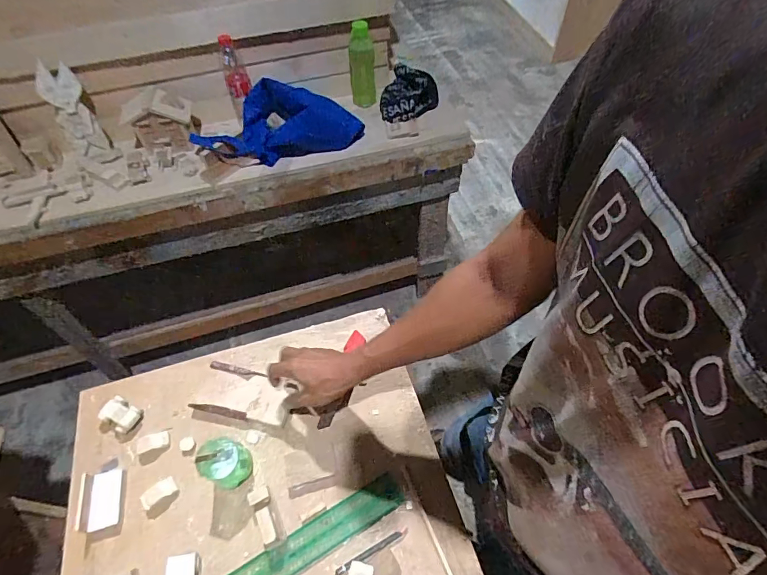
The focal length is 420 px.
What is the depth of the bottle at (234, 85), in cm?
108.4
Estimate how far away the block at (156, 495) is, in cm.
60.1
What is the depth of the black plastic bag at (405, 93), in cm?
116.7
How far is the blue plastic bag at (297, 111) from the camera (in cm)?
104.6
